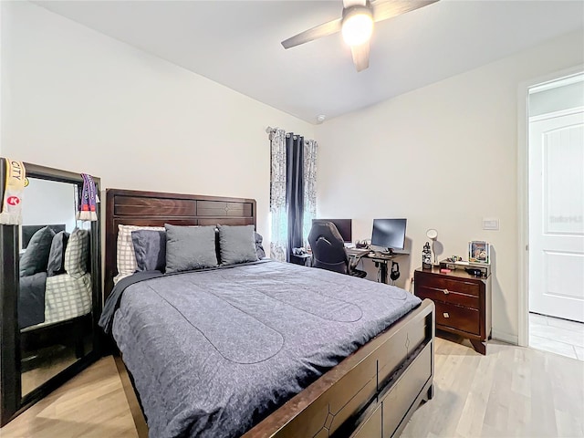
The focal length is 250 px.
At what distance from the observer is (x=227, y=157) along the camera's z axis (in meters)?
3.16

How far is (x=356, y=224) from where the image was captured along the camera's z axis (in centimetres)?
373

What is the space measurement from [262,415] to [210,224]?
238 cm

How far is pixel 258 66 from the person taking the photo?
105 inches

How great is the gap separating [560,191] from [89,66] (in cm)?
495

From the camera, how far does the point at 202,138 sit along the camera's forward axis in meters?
2.91

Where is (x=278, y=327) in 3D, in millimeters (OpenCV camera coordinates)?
(-58, 473, 1113)

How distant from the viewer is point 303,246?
13.0 ft

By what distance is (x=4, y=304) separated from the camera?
146 cm

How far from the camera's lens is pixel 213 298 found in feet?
4.84

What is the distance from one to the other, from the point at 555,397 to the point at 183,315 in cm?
243

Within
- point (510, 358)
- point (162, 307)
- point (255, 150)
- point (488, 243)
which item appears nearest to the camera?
point (162, 307)

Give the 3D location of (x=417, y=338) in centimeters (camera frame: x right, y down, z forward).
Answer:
(76, 73, 155)

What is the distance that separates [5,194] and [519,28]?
381cm

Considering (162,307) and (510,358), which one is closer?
(162,307)

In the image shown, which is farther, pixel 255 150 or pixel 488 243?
pixel 255 150

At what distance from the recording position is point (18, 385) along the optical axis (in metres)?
1.52

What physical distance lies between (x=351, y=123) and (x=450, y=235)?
2042 millimetres

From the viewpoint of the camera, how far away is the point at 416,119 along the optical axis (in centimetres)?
310

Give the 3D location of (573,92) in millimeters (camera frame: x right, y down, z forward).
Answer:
(3057, -1372, 2766)

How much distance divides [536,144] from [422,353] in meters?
3.15

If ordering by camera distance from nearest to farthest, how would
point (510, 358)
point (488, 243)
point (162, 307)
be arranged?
point (162, 307) < point (510, 358) < point (488, 243)
